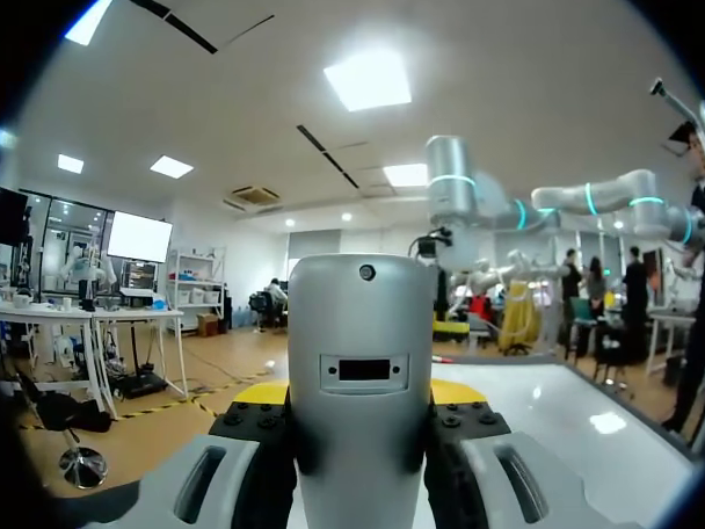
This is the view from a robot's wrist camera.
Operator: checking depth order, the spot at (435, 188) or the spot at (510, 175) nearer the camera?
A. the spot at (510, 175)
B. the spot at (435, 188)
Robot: B.
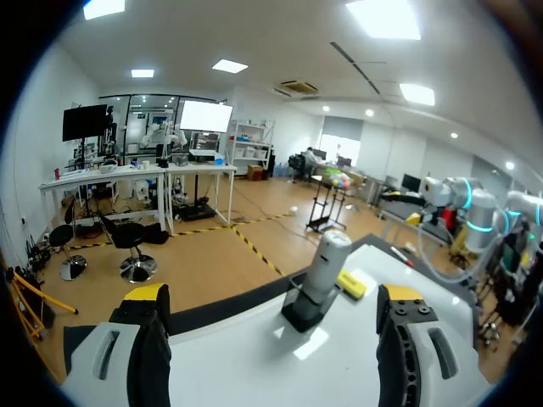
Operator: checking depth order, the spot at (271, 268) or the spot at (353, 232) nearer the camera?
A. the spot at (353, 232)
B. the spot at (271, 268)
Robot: B.
